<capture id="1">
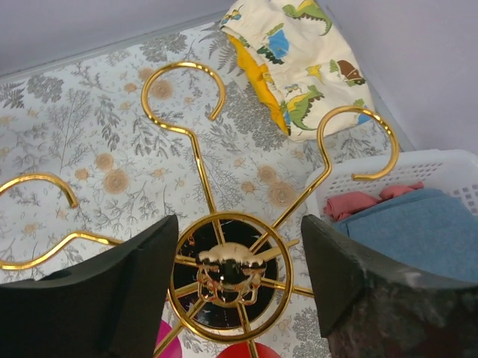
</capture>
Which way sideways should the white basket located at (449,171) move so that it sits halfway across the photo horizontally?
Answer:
left
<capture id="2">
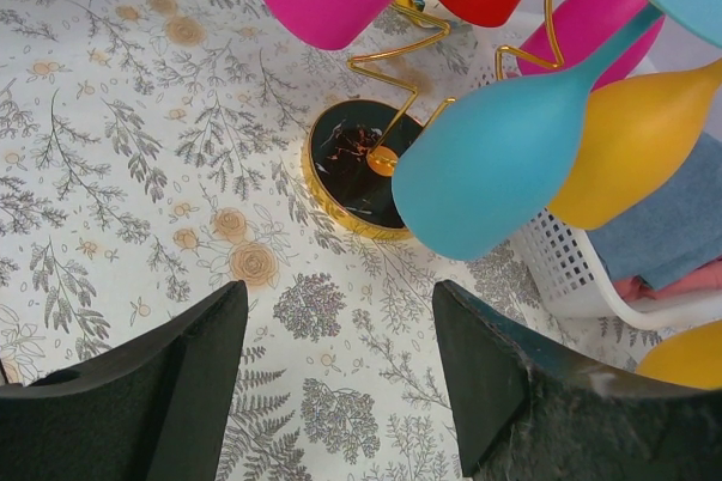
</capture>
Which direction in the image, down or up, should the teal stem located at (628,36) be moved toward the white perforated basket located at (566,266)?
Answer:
down
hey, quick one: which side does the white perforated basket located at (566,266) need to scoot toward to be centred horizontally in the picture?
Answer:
left
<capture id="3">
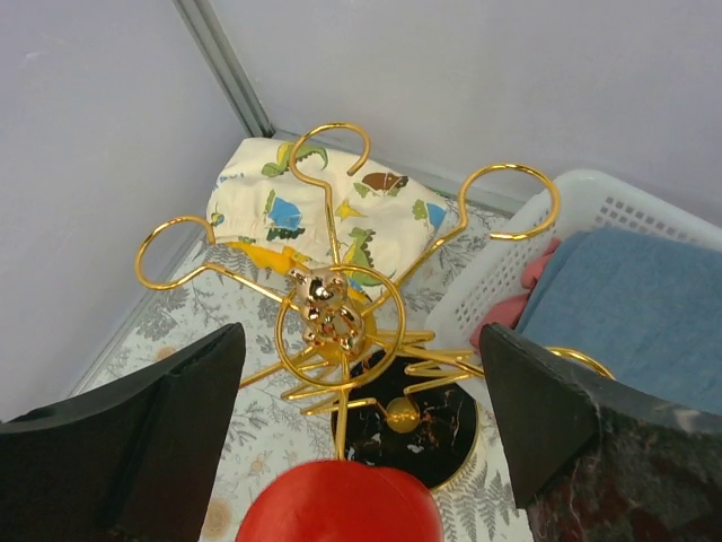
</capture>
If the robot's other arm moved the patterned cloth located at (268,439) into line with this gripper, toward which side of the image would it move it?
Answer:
right
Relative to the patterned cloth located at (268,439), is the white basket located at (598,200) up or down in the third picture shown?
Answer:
up
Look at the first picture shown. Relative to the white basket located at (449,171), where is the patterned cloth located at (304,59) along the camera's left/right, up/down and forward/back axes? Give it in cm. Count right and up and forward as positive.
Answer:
(-19.3, 19.9, 8.8)
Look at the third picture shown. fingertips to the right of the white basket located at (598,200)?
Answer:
no
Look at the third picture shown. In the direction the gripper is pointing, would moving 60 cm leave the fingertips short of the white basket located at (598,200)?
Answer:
no
